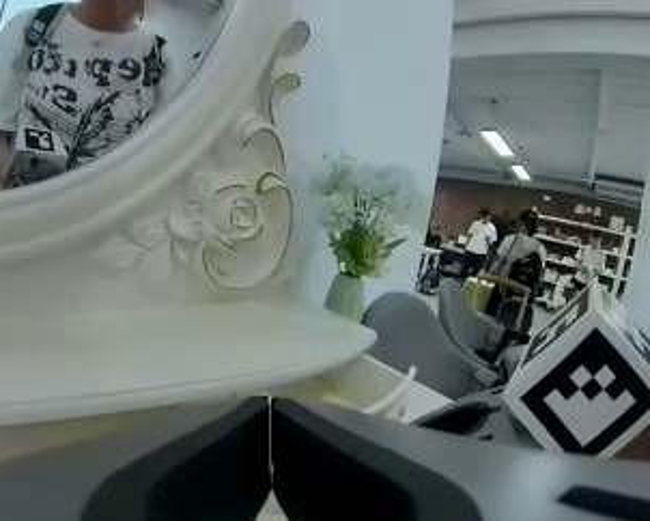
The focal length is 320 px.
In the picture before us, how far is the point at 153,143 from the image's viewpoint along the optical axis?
227mm

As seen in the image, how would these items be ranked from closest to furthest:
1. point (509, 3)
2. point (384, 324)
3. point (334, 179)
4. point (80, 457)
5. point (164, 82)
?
point (80, 457) → point (164, 82) → point (334, 179) → point (384, 324) → point (509, 3)

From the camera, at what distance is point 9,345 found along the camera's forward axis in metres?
0.17

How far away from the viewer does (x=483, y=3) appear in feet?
7.46

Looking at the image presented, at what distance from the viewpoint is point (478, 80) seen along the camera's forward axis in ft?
10.10

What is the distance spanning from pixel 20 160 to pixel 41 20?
0.387ft

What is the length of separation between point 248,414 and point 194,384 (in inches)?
5.87

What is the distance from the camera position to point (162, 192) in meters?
0.25

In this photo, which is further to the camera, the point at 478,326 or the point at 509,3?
the point at 509,3

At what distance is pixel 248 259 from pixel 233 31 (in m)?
0.23

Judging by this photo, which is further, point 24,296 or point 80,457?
point 24,296

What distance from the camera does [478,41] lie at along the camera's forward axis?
7.966ft

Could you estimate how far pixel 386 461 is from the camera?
71mm

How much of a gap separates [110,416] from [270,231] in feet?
0.77

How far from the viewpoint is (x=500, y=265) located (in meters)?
2.93

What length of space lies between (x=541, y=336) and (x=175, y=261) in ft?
0.97

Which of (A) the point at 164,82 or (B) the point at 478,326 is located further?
(B) the point at 478,326

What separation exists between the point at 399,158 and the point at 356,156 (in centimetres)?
17.1

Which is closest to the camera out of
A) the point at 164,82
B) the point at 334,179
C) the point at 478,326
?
the point at 164,82

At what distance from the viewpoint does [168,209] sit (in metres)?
0.26

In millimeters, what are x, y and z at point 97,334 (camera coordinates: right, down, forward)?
(-182, 64, 223)

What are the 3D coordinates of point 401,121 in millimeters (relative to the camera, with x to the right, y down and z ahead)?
(157, -273, 615)

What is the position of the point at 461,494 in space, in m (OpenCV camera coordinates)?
(0.029, 0.048, 0.059)
